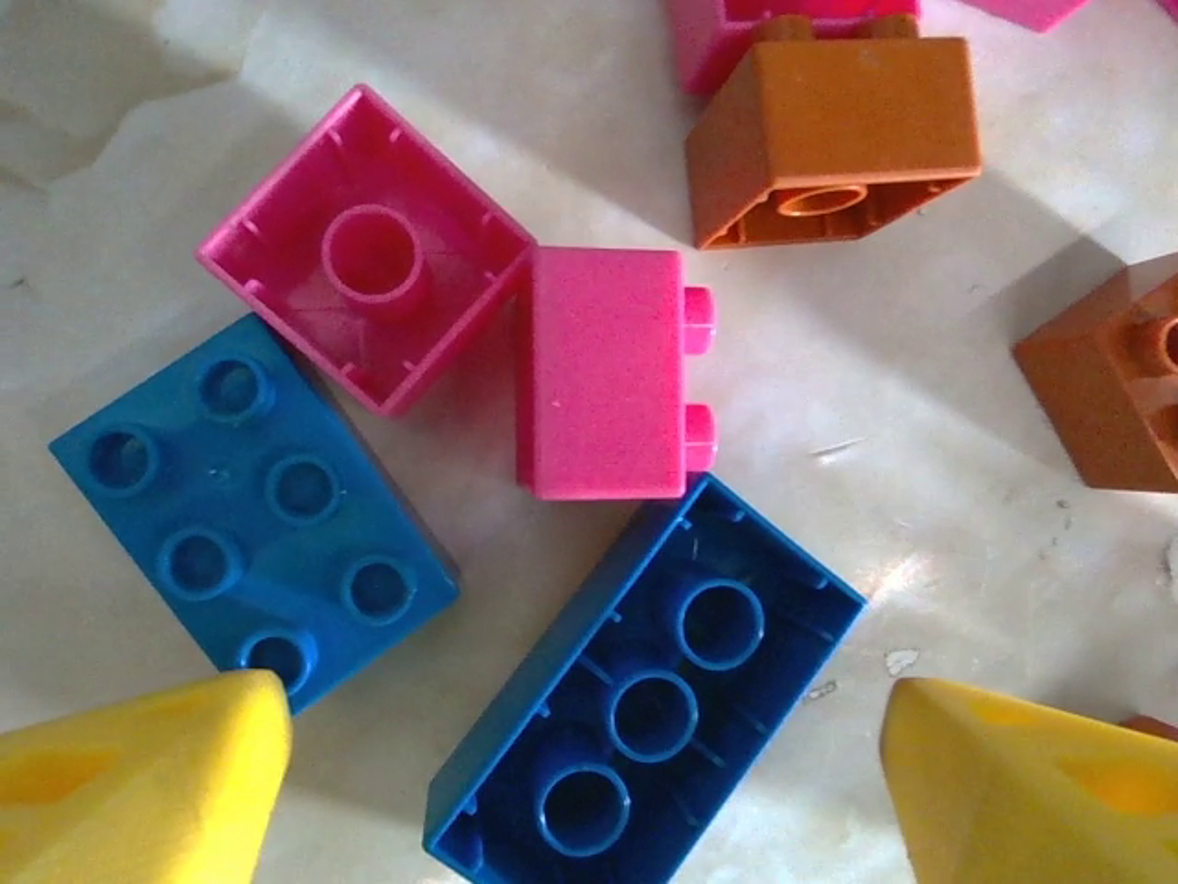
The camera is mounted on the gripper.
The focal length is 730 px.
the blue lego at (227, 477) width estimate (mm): 31
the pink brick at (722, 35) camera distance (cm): 10.2
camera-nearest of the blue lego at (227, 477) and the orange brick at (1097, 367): blue lego
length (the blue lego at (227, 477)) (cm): 4.6
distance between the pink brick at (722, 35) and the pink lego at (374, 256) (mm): 59
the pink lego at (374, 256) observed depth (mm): 99
